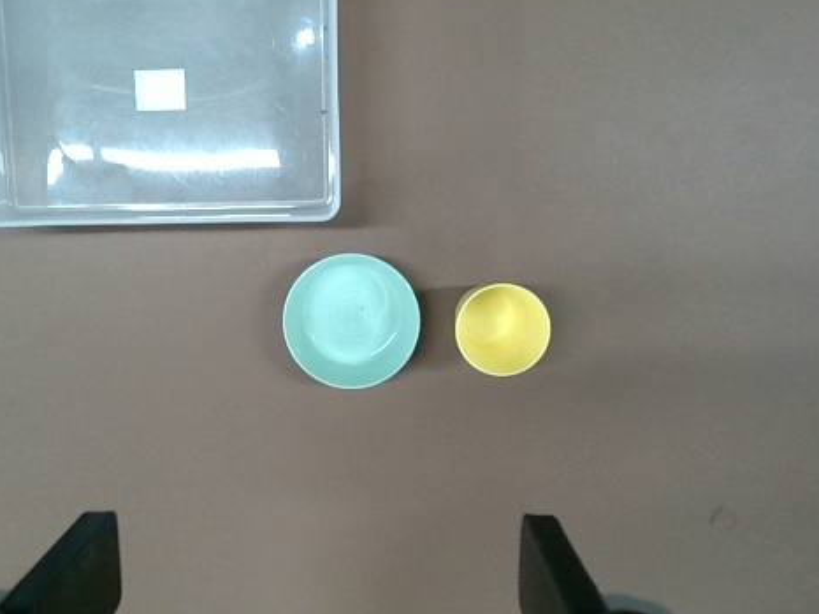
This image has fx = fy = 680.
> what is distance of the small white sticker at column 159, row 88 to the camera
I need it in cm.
61.1cm
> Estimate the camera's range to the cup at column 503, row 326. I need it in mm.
602mm
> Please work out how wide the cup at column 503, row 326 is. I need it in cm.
8.1cm
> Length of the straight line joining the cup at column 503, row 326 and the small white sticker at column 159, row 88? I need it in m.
0.374m
